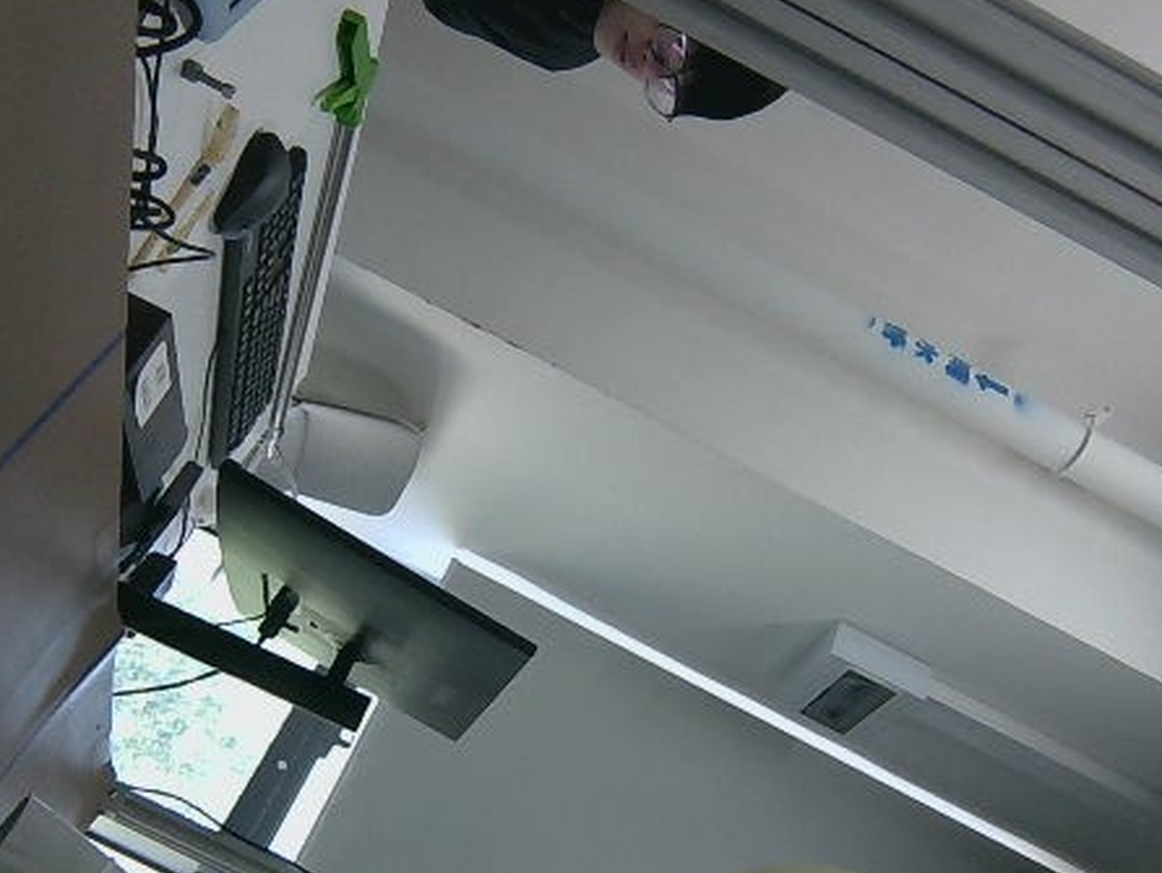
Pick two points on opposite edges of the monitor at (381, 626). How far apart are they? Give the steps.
Actual size ≈ 31.2 cm
Edges: (217, 527), (495, 696)
Size in the image = √((495 - 217)² + (696 - 527)²) = 325 px
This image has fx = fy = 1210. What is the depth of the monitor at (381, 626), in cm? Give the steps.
Depth = focal length × actual size / size in the image = 1210 × 31.2 / 325 = 116.2 cm
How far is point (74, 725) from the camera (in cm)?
111.4
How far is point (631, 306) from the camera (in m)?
2.540
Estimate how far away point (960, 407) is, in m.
2.523
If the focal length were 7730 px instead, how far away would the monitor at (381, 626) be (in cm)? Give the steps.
Depth = focal length × actual size / size in the image = 7730 × 31.2 / 325 = 742.1 cm
